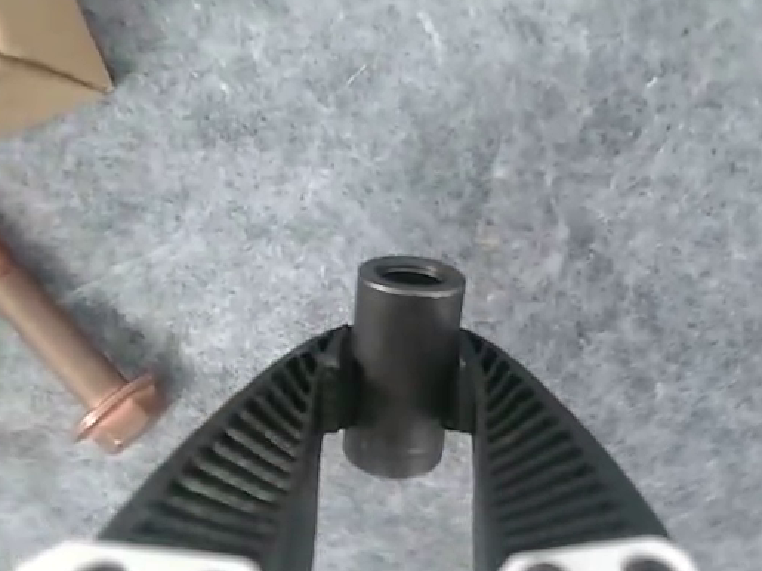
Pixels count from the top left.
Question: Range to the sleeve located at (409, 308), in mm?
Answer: 115 mm

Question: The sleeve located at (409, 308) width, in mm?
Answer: 19 mm

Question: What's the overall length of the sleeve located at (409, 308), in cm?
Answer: 4.1 cm

